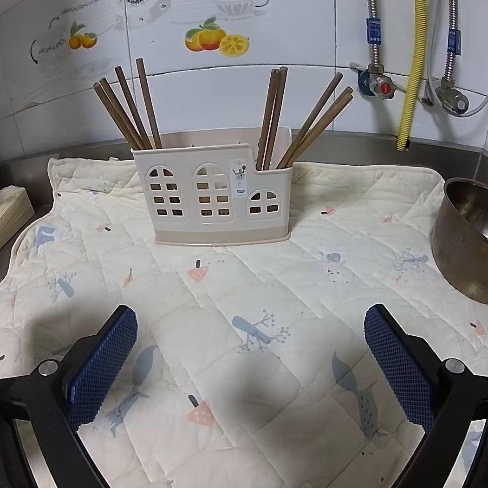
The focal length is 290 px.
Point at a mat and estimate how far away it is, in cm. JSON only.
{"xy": [296, 283], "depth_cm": 32.4}
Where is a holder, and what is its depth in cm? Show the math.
Position in the image: (212, 193)
Opposite edges: (143, 190), (290, 184)
Span in the image = √((290 − 143)² + (190 − 184)²) = 147 px
True span ≈ 18.6 cm
Depth = focal length × true span / span in the image = 290 × 18.6 / 147 = 36.7 cm
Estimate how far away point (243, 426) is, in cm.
19.3
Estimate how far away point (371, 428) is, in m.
0.177
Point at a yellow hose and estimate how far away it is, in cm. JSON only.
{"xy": [419, 28], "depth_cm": 28.7}
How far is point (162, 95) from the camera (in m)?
0.425
